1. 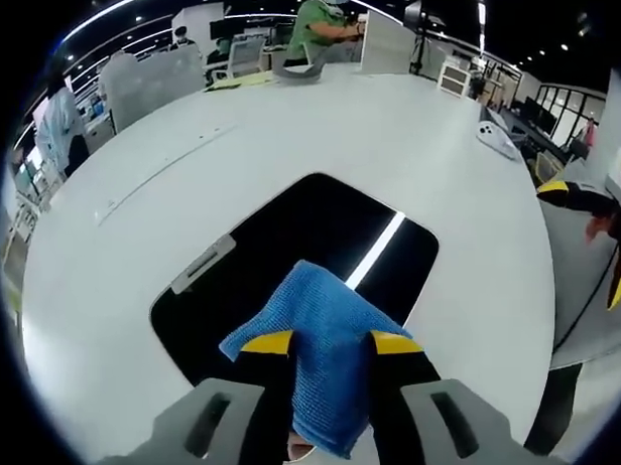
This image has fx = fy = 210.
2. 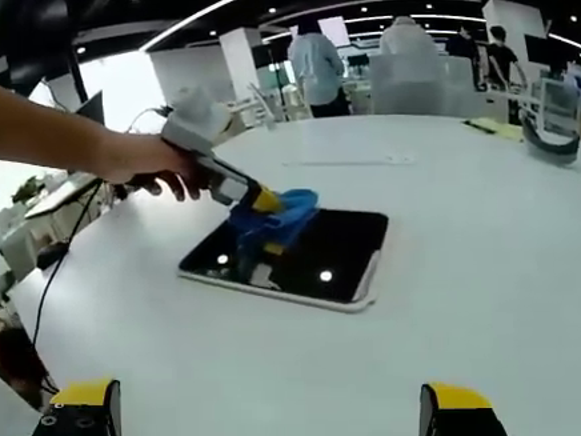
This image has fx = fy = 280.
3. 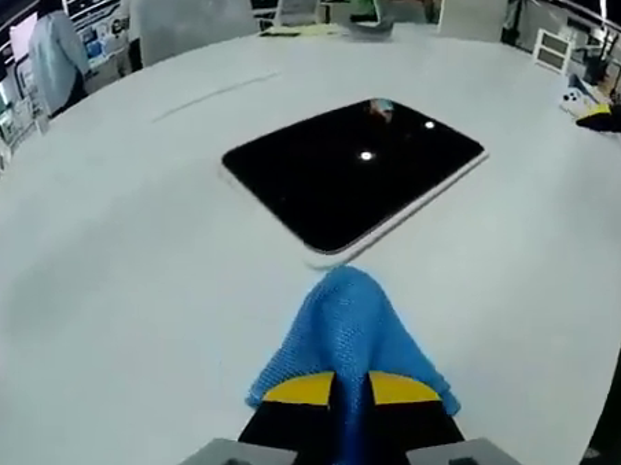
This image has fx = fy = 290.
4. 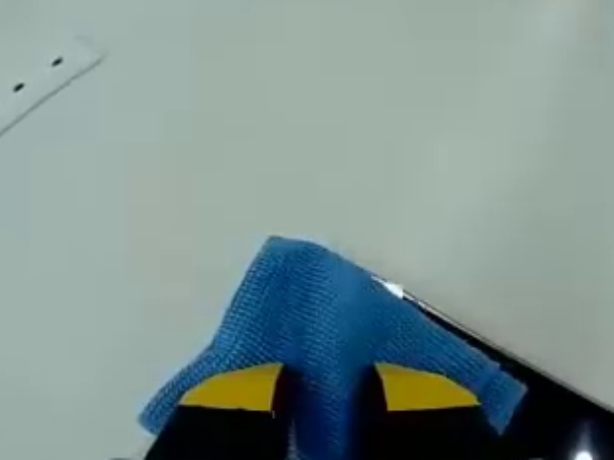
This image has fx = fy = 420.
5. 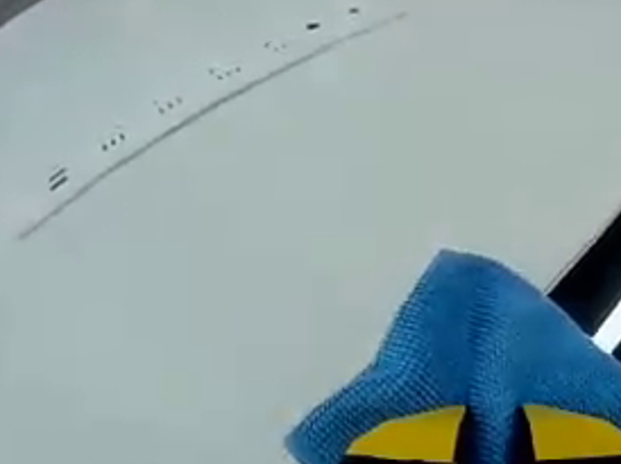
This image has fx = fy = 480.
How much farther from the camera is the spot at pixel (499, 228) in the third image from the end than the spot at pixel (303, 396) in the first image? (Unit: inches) 4.0 in
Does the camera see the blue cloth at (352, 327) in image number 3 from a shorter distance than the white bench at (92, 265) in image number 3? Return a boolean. true
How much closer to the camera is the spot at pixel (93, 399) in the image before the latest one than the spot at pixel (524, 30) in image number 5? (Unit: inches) 5.4 in
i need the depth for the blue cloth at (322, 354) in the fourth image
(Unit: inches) 4.7 in
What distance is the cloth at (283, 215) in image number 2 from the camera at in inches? 14.0 in
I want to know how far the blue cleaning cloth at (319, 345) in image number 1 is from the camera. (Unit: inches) 4.2 in
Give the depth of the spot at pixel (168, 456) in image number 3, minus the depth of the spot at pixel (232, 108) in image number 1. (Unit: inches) -12.5 in
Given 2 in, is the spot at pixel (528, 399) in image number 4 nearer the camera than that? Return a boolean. false
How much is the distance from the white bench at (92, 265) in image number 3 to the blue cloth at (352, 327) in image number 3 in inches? 8.5 in
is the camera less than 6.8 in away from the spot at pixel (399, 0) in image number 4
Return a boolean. false
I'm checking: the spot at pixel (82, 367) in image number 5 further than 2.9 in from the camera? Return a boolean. true
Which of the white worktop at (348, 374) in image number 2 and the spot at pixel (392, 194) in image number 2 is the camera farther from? the spot at pixel (392, 194) in image number 2
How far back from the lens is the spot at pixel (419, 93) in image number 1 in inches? 24.2 in
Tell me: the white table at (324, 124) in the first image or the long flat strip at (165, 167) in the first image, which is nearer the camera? the long flat strip
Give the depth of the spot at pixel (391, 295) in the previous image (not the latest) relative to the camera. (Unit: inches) 5.4 in
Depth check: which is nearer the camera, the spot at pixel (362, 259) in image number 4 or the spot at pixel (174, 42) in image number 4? the spot at pixel (362, 259) in image number 4
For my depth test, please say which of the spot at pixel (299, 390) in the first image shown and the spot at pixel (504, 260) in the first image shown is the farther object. the spot at pixel (504, 260) in the first image shown
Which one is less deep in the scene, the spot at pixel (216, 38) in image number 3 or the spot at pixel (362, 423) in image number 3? the spot at pixel (362, 423) in image number 3
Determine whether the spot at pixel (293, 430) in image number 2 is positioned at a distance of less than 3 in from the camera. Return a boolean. false
